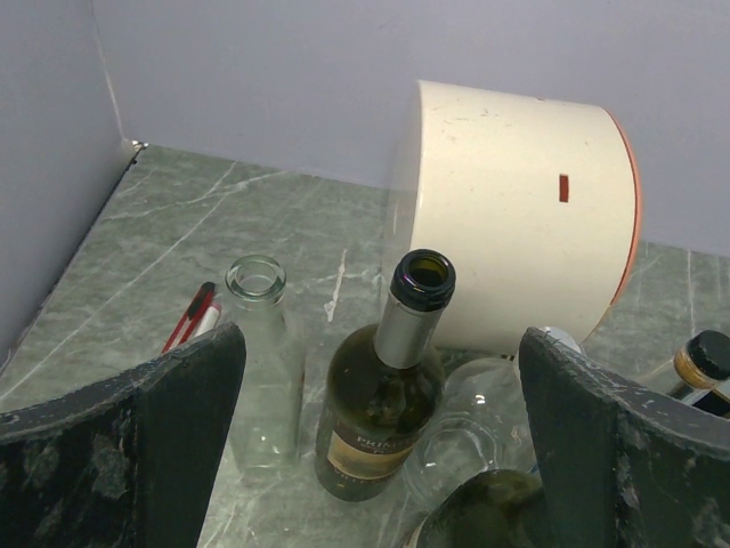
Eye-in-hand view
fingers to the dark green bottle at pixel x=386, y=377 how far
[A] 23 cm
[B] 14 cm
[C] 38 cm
B
